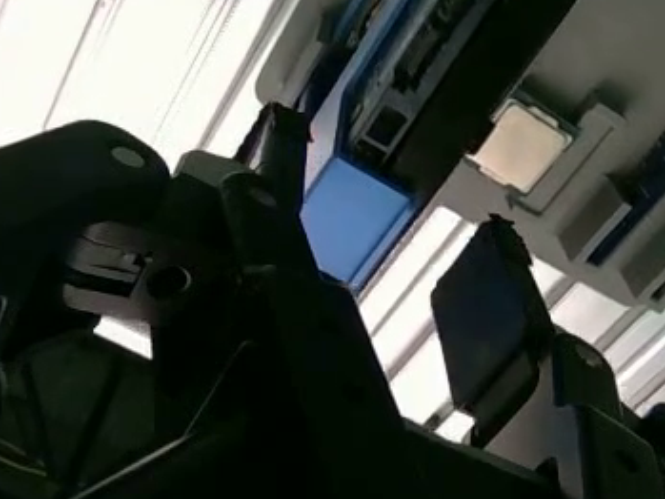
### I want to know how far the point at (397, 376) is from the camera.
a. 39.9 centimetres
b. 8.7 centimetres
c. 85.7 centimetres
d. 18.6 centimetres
a

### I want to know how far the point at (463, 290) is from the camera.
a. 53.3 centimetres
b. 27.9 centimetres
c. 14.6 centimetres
c

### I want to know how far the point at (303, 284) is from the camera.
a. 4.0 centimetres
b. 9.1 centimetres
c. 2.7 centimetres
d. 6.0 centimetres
b

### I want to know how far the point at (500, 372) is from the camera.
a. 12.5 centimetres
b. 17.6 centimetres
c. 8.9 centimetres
a

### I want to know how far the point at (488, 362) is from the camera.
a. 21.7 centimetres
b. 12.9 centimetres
b

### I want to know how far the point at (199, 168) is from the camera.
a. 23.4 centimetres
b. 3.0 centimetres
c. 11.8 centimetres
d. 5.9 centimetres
c

